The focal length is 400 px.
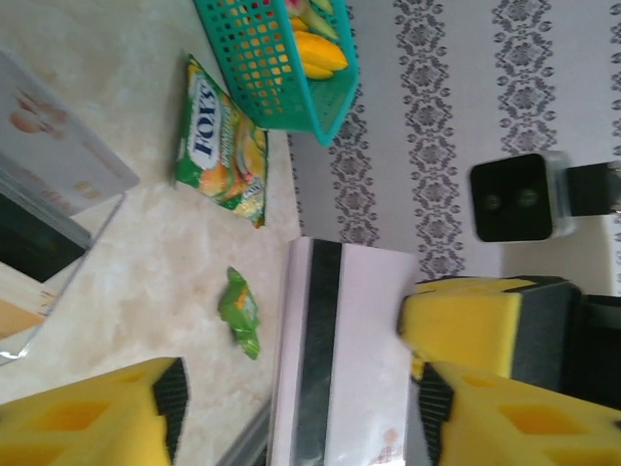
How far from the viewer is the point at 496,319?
130 mm

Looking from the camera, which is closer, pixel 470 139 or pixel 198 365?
pixel 198 365

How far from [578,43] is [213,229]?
54.0 cm

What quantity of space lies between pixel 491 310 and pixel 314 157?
0.588 metres

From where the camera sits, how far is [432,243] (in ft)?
2.136

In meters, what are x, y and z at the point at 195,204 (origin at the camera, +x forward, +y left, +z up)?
(0.391, 0.115, 0.028)

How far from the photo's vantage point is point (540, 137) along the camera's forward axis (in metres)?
0.570

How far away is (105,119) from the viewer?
11.66 inches

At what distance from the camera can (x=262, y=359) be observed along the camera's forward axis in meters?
0.490

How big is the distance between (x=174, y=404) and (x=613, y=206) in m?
0.190

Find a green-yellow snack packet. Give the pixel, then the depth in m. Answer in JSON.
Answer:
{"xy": [222, 156], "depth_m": 0.384}

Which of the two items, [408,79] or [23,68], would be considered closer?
[23,68]

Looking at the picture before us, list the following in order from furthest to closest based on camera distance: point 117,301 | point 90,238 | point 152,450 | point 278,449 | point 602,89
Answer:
1. point 602,89
2. point 117,301
3. point 90,238
4. point 278,449
5. point 152,450

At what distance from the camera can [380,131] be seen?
25.52 inches

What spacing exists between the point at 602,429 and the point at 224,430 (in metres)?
0.410

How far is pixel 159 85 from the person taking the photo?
1.158ft

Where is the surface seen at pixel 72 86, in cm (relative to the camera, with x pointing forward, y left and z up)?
(27.1, 16.7, 10.3)

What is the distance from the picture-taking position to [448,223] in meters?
0.637
